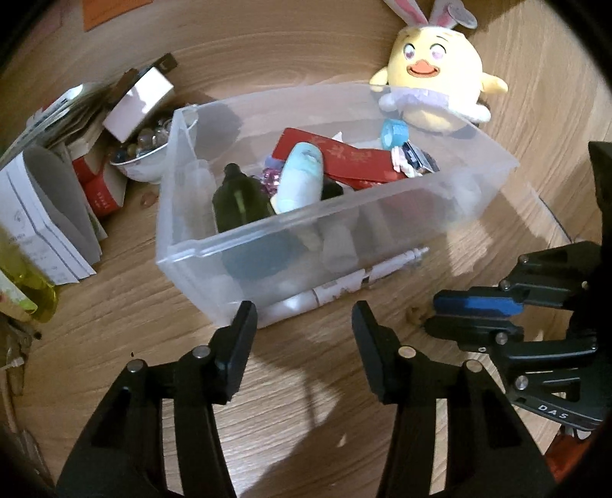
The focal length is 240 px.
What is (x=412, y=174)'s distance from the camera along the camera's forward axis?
6.11 inches

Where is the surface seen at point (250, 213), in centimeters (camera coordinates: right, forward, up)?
(-3.1, 13.0, 1.9)

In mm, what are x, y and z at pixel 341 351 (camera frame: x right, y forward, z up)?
(21, 125, -60)

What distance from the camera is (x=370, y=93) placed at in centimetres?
20.8

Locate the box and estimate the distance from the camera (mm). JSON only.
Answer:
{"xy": [214, 245], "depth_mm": 74}

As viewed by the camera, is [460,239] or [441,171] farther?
[460,239]

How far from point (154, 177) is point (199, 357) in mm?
197

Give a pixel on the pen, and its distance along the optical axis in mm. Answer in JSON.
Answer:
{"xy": [344, 280], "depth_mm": 140}

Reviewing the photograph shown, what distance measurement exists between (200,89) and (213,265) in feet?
0.869

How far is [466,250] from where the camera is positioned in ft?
0.548

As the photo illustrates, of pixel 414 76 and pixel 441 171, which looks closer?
pixel 441 171

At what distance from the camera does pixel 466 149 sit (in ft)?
0.597

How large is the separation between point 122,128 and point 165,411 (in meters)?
0.232

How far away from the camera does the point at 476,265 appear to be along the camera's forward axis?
0.158 meters

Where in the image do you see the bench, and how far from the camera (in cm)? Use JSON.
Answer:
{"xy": [291, 383], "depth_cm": 11.4}

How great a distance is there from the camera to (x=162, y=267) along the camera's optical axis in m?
0.069

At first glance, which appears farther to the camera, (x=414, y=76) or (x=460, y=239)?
(x=414, y=76)

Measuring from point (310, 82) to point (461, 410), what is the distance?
1.239 ft

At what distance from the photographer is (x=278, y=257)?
0.316 feet

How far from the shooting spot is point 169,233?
74 millimetres
